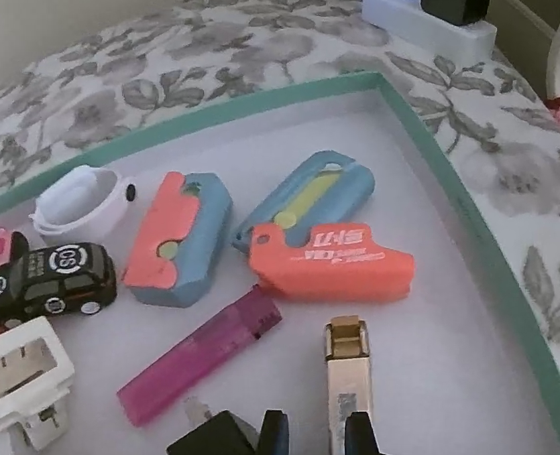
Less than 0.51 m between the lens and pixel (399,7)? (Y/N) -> Y
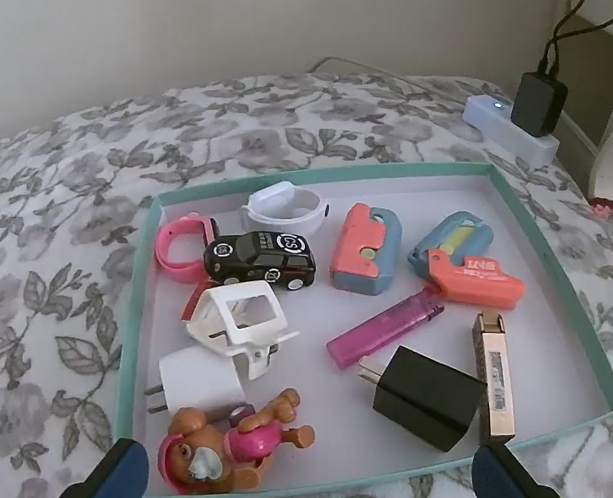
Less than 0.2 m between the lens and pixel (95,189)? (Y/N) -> N
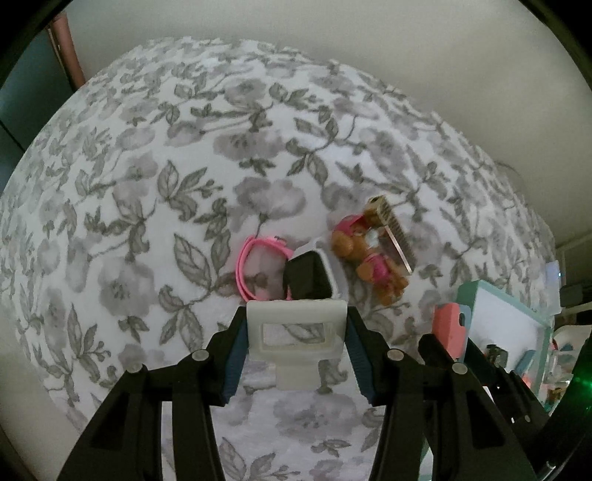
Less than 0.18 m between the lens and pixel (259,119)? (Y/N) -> N
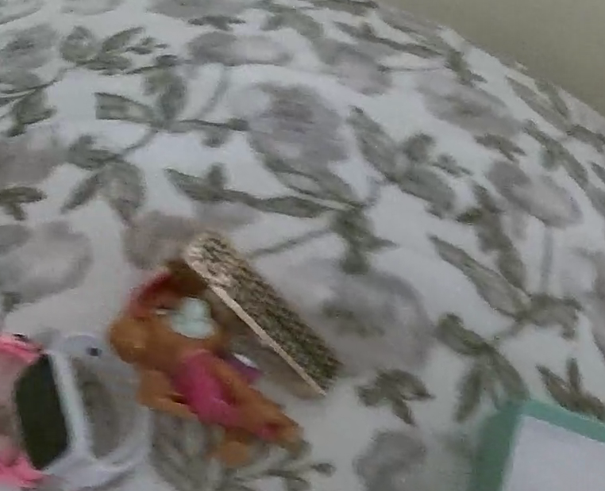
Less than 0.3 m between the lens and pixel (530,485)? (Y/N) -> Y
